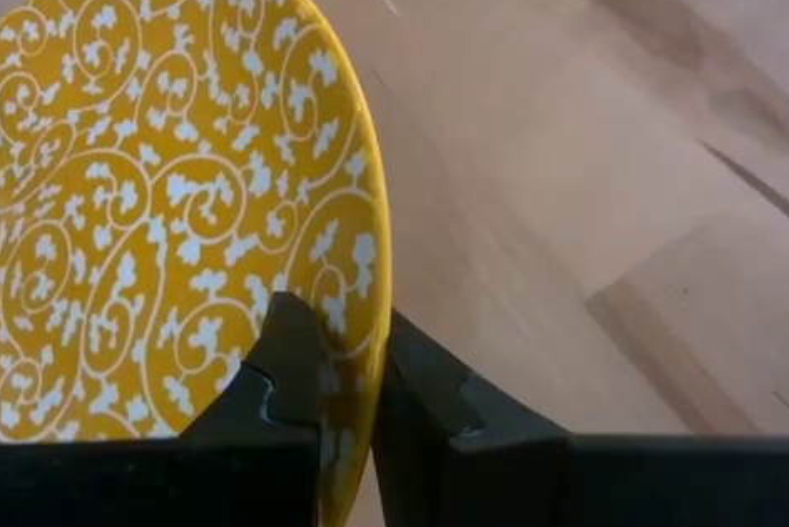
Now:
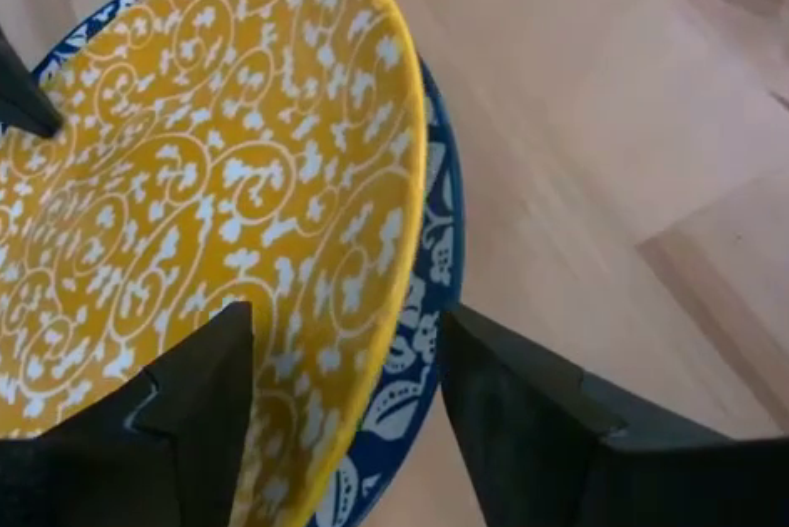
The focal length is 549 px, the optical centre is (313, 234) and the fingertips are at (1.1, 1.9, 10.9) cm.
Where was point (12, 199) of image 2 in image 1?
out of view
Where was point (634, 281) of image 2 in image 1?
[583, 337]
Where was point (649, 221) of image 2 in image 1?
[593, 276]
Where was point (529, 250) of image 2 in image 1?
[477, 308]
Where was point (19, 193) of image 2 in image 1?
out of view
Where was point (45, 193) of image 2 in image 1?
out of view
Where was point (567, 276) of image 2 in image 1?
[515, 335]
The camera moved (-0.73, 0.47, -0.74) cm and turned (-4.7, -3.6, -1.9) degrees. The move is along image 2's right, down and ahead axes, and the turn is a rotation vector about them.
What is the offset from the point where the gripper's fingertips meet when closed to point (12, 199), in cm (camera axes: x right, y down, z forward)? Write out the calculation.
Match in image 1: out of view, so can't triangulate
Estimated depth ≈ 22.0 cm
Right of the camera = (x - centre x) · depth / focal length = (12 - 313) · 22.0 / 549 = -12.1 cm
Down from the camera = (y - centre y) · depth / focal length = (199 - 234) · 22.0 / 549 = -1.4 cm
From the fingertips = (right, down, depth) - fingertips = (-12.1, -1.4, 22.0) - (1.1, 1.9, 10.9) = (-13.2, -3.3, 11.1) cm
Is that point where the fingertips would close? no
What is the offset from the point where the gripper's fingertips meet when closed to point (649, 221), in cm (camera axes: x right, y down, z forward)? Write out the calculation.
Match in image 1: (593, 276)
Lens distortion: small
With the camera's turn undone = (593, 276) rotated by (4.7, 3.6, 1.9) degrees = (636, 242)
Shift in y = 242 - 221 = 21 px
Pixels from centre = 242 - 234 = 8 px
Depth = (focal length · move down - pixels from centre · move ahead) / shift = (549 · 0.47 - 8 · (-0.74)) / 21 = (258.03 - (-5.92)) / 21 = 263.95 / 21 = 12.6 cm
Right of the camera = (x - centre x) · depth / focal length = (649 - 313) · 12.6 / 549 = 7.7 cm
Down from the camera = (y - centre y) · depth / focal length = (221 - 234) · 12.6 / 549 = -0.3 cm
From the fingertips = (right, down, depth) - fingertips = (7.7, -0.3, 12.6) - (1.1, 1.9, 10.9) = (6.6, -2.2, 1.7) cm
Is that point where the fingertips would close? no
